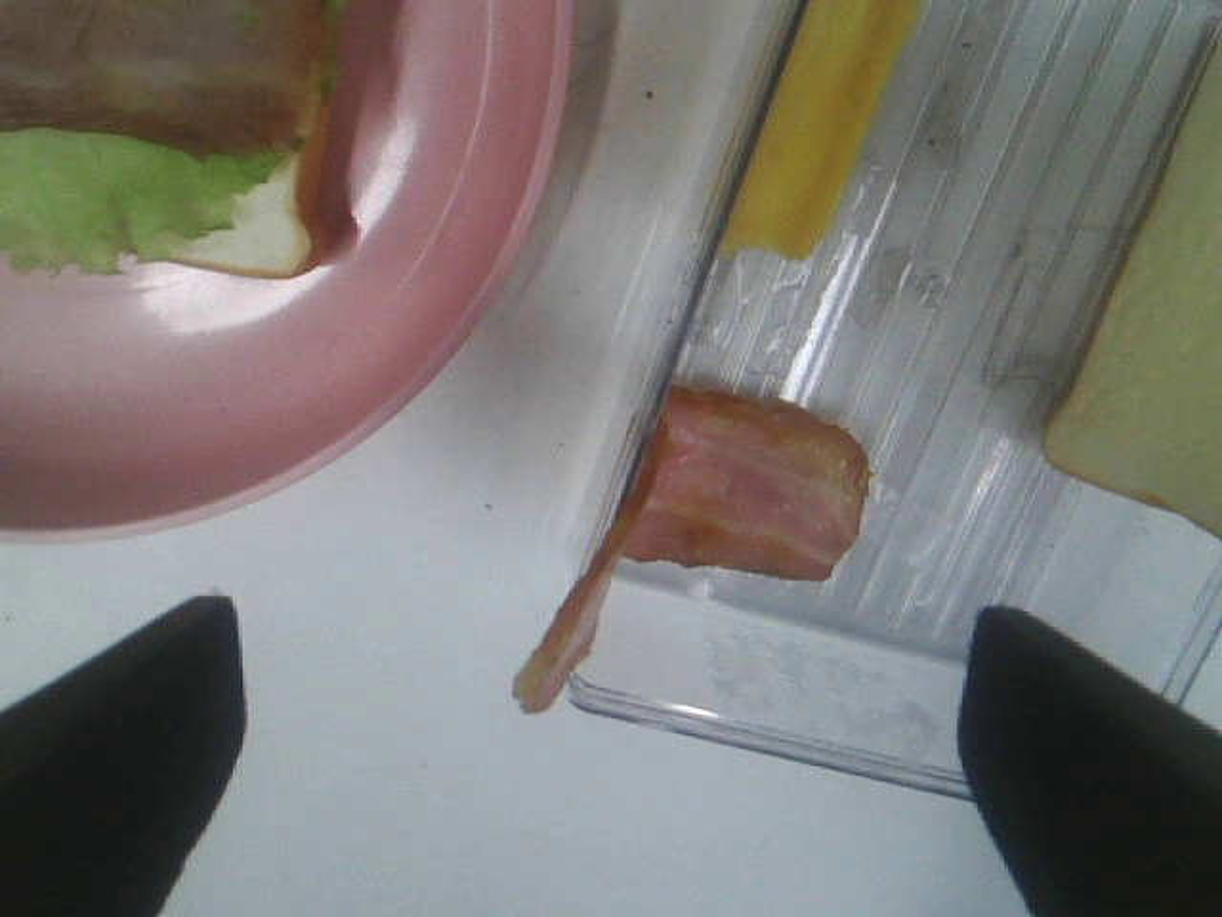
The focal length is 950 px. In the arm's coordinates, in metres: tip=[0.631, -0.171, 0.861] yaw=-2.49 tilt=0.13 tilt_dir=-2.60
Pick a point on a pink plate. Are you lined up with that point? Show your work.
Pink plate: pixel (172, 392)
Where the gripper would land: (541, 375)
Error right in the picture ≈ -0.081 m
Error up in the picture ≈ 0.000 m
Picture right, in the arm's axes = (cos(yaw), sin(yaw)) = (cos(-2.49), sin(-2.49)) = (-0.795, -0.606)
Picture up, in the arm's axes = (-sin(yaw), cos(yaw)) = (0.606, -0.795)
Move = error right × picture right + error up × picture up = -0.081 × (-0.795, -0.606) + 0.000 × (0.606, -0.795) = (0.064, 0.049) m
Goal = tip + move = (0.631, -0.171) + (0.064, 0.049) = (0.695, -0.122) m
Distance to move = √(0.064² + 0.049²) = 0.081 m
Lined up (within 0.02 m)? 0.081 ≥ 0.02, so no
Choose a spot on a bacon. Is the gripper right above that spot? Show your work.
Bacon: pixel (205, 77)
Where the gripper would land: (541, 375)
Error right in the picture ≈ -0.061 m
Error up in the picture ≈ 0.067 m
Picture right, in the arm's axes = (cos(yaw), sin(yaw)) = (cos(-2.49), sin(-2.49)) = (-0.795, -0.606)
Picture up, in the arm's axes = (-sin(yaw), cos(yaw)) = (0.606, -0.795)
Move = error right × picture right + error up × picture up = -0.061 × (-0.795, -0.606) + 0.067 × (0.606, -0.795) = (0.089, -0.016) m
Goal = tip + move = (0.631, -0.171) + (0.089, -0.016) = (0.720, -0.187) m
Distance to move = √(0.089² + (-0.016)²) = 0.090 m
Lined up (within 0.02 m)? 0.090 ≥ 0.02, so no
